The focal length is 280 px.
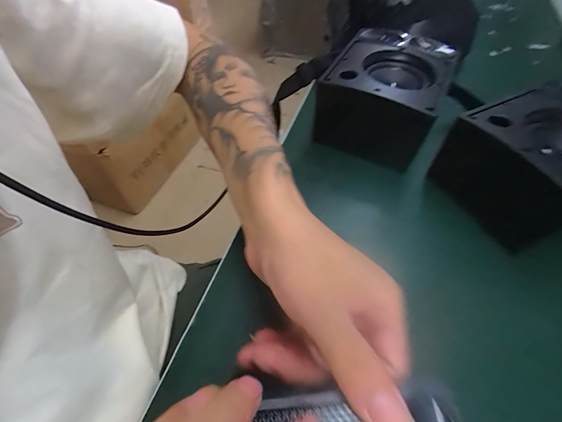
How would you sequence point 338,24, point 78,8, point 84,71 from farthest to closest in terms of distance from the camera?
point 338,24, point 84,71, point 78,8

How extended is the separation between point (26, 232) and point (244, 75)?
0.795 feet

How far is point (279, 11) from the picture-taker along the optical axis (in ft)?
5.10

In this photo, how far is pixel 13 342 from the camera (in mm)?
264

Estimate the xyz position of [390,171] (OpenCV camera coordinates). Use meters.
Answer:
(0.122, -0.044, 0.317)

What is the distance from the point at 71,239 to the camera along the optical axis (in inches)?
10.69

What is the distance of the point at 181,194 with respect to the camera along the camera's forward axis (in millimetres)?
1299

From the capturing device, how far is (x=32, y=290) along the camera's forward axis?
0.877ft

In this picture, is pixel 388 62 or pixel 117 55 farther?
pixel 388 62

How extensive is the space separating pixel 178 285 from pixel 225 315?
17.5cm

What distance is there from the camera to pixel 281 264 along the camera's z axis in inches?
6.43

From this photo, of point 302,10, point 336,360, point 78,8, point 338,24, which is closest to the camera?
point 336,360

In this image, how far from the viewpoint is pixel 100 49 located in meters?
0.23

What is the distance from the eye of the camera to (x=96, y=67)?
23.6cm

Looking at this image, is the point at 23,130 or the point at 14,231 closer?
the point at 23,130

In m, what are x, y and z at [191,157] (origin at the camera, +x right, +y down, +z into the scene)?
(-0.412, -0.246, 1.304)

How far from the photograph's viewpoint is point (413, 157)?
0.974ft

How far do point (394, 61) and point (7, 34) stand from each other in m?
0.34

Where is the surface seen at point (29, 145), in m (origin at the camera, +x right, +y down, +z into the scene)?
(-0.194, -0.051, 0.220)

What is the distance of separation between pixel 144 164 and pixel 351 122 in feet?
3.33

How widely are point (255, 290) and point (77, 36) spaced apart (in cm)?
25.8

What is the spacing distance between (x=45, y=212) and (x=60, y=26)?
15.0cm

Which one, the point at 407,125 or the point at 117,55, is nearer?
the point at 117,55
